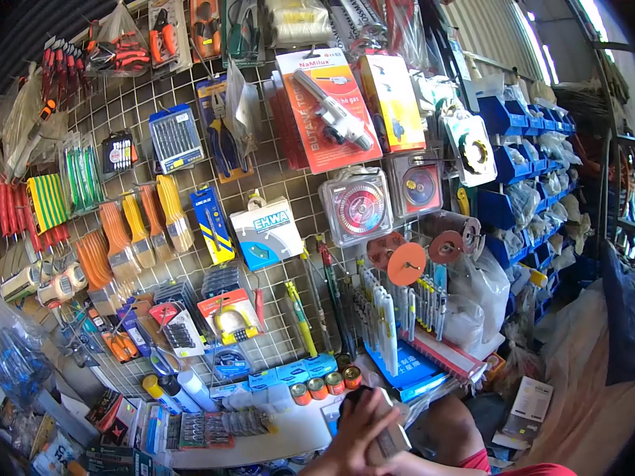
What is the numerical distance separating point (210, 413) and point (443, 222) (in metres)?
0.914

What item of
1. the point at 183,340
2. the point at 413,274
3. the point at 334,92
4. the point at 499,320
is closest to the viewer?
the point at 334,92

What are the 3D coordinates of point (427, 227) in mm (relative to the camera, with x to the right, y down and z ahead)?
(340, -35, 703)

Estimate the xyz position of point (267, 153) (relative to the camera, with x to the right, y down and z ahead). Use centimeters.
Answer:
(-12.6, -21.7, 59.2)

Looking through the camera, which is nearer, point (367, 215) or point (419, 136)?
point (419, 136)

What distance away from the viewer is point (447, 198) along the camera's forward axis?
0.693 m

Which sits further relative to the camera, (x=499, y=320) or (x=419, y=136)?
(x=499, y=320)

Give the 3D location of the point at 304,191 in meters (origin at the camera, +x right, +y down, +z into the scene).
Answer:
(-0.032, -0.113, 0.591)

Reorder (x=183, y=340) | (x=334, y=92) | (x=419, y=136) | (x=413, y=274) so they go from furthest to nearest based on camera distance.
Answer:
(x=413, y=274)
(x=183, y=340)
(x=419, y=136)
(x=334, y=92)

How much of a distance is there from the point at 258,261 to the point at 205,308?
16.4 centimetres

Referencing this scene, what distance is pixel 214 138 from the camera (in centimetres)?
46.7

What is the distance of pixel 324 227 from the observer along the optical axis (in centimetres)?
63.4

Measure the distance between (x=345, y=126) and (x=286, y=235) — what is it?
0.289 meters

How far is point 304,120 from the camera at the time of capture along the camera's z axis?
359 mm

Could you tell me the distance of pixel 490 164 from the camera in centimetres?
46.3

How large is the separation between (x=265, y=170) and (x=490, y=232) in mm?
734

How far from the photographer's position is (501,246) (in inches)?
25.54

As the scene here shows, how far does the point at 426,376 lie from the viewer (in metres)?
0.586

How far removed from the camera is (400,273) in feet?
1.796

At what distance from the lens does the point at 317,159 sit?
377 mm

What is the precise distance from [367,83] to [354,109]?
0.084 meters

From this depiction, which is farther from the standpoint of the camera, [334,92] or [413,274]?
[413,274]

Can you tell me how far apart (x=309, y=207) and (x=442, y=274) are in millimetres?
453
